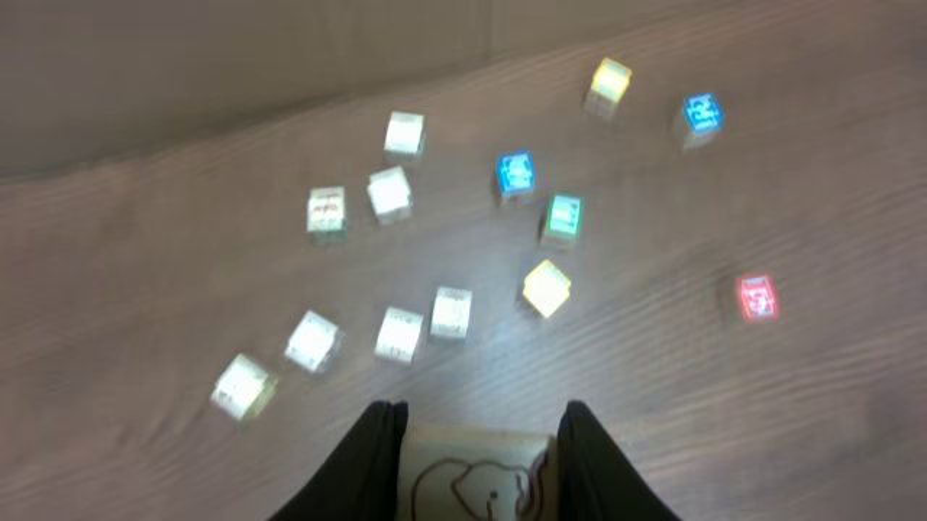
If a hand at the photo's centre retreats from the pale wooden cube located at (313,345), does it go right or left?
Answer:
right
Would nudging the camera rightward bring the pale wooden cube located at (313,345) closer to the middle of the view?
Answer:
no
